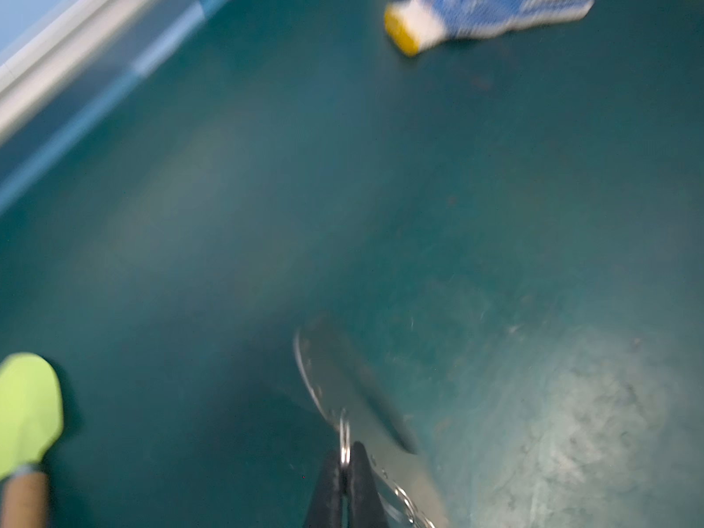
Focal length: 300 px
[request] For the point at (500, 280) and the point at (54, 239), which is farther from the camera?
[reply] point at (54, 239)
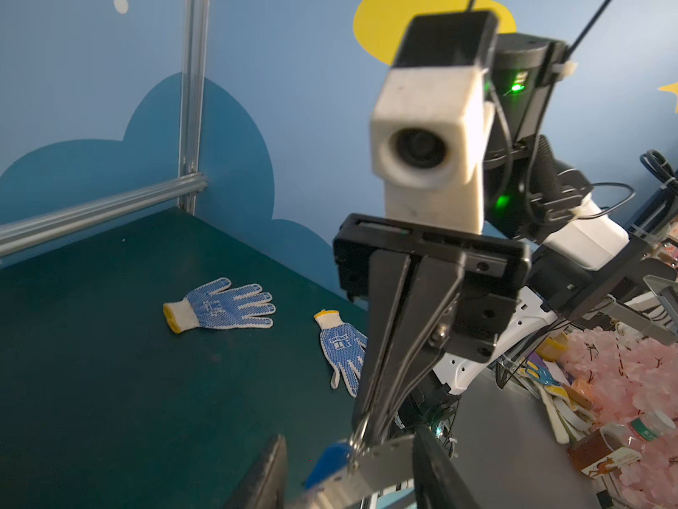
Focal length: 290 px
[request] For the point at (580, 402) and the point at (406, 336), which is farther from the camera?
[reply] point at (580, 402)
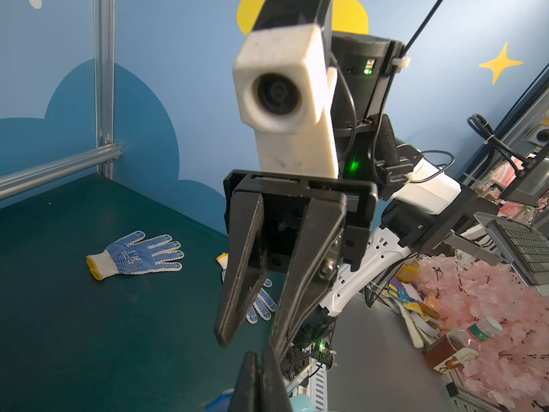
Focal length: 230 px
[request] For the point at (73, 302) and the point at (62, 158), which is farther from the camera?
[reply] point at (62, 158)
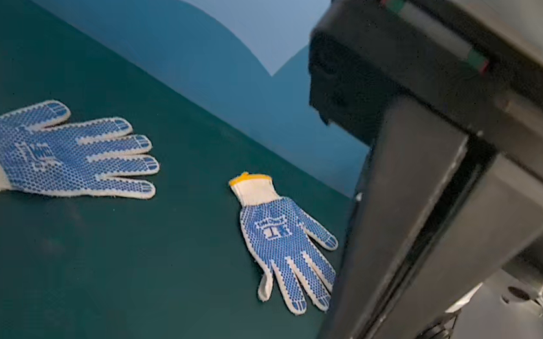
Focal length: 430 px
[request] For the point at (426, 316) and the point at (179, 178), which is farther from the camera?
[reply] point at (179, 178)
